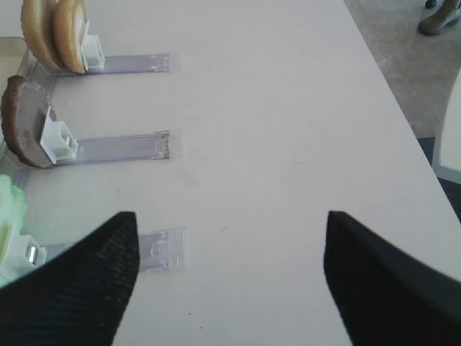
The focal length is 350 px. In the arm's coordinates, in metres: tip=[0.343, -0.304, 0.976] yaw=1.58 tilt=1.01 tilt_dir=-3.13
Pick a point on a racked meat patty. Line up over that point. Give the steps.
Racked meat patty: at (21, 133)
Where the gripper would land: (230, 340)
Offset right in the image ≈ -0.187 m
Offset up in the image ≈ 0.154 m
Image right, in the arm's axes = (cos(yaw), sin(yaw)) = (cos(1.58), sin(1.58)) = (-0.009, 1.000)
Image up, in the arm's axes = (-sin(yaw), cos(yaw)) = (-1.000, -0.009)
Move = offset right * image right + offset up * image up = -0.187 * (-0.009, 1.000) + 0.154 * (-1.000, -0.009) = (-0.152, -0.188) m
New position = tip + move = (0.343, -0.304) + (-0.152, -0.188) = (0.191, -0.492) m
Length of the move = sqrt((-0.152)^2 + (-0.188)^2) = 0.242 m
Already lined up (within 0.02 m)? 0.242 >= 0.02, so no
